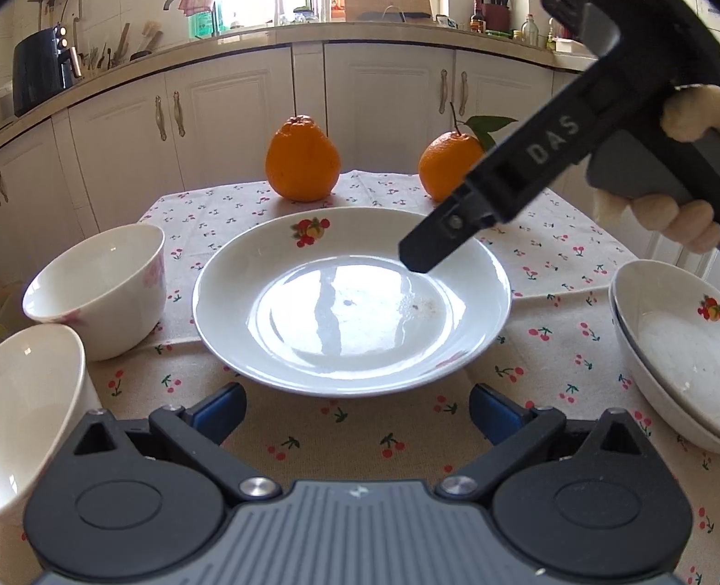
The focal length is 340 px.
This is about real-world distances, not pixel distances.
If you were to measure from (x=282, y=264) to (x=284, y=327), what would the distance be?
63 mm

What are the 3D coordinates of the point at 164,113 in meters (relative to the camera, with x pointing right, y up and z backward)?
(-0.560, 0.523, -0.773)

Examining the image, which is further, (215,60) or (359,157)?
(359,157)

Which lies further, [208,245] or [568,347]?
[208,245]

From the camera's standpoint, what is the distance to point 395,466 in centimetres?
13.1

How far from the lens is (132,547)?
0.106 feet

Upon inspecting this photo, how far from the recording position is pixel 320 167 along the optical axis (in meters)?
0.330

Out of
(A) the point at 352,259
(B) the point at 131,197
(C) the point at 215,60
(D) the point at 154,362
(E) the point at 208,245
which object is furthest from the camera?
(B) the point at 131,197

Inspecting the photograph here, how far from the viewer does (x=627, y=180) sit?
11.6cm

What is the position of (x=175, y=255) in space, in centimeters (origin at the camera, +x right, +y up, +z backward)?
(-16.5, 3.5, -27.5)

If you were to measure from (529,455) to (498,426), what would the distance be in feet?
0.131

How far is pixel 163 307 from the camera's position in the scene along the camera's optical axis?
0.652 ft

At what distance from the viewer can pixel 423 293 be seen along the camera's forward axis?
22.5cm

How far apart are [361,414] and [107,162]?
3.705 ft

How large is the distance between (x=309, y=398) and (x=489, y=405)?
0.087 metres

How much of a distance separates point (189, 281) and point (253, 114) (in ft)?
2.610

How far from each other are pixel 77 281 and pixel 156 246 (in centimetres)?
7.5

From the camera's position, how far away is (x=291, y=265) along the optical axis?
0.816 ft

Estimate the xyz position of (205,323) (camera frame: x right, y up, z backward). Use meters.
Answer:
(-0.076, -0.015, -0.156)

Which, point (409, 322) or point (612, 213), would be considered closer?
point (612, 213)

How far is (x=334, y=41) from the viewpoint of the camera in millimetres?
747

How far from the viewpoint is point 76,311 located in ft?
0.417

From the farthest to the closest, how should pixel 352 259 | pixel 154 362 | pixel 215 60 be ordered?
pixel 215 60
pixel 352 259
pixel 154 362
